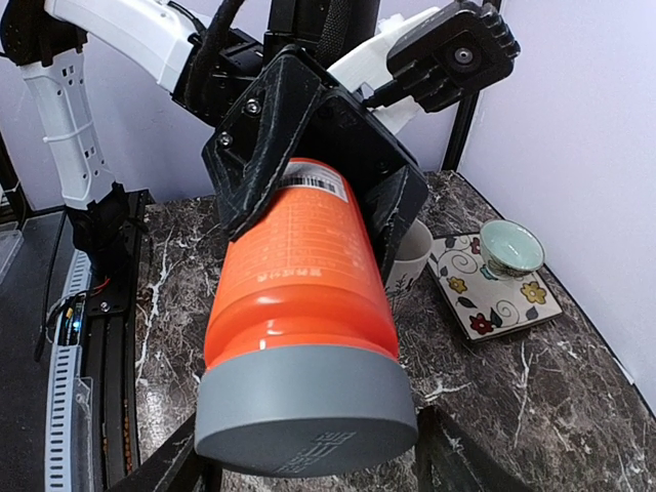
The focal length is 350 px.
Question: The barcode at 292,179: how far in front of the fingers, along the direction the hand points, in inches?
Answer: 2.2 in

Question: With depth held fixed, what translation aligns the gripper with the barcode at 292,179, in inches?
Answer: left: 0.4 in, up: 2.2 in

